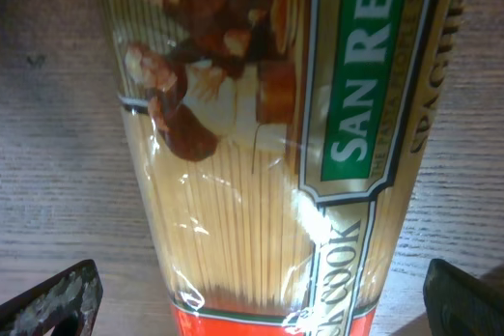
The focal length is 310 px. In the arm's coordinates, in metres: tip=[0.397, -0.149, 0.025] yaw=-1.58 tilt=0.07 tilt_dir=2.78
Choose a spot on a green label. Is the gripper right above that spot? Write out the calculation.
Green label: at (371, 7)
Spot straight below the gripper: (264, 269)
Gap right in the image ≈ 0.021 m
Gap up in the image ≈ 0.073 m
Image right, in the arm's axes = (cos(yaw), sin(yaw)) = (cos(-1.58), sin(-1.58)) = (-0.009, -1.000)
Image up, in the arm's axes = (-sin(yaw), cos(yaw)) = (1.000, -0.009)
Move = gap right × image right + gap up × image up = 0.021 × (-0.009, -1.000) + 0.073 × (1.000, -0.009) = (0.073, -0.022) m
Target = tip + move = (0.397, -0.149) + (0.073, -0.022) = (0.470, -0.171) m
Length of the move = √(0.073² + (-0.022)²) = 0.076 m
Lined up (within 0.02 m)? 0.076 ≥ 0.02, so no
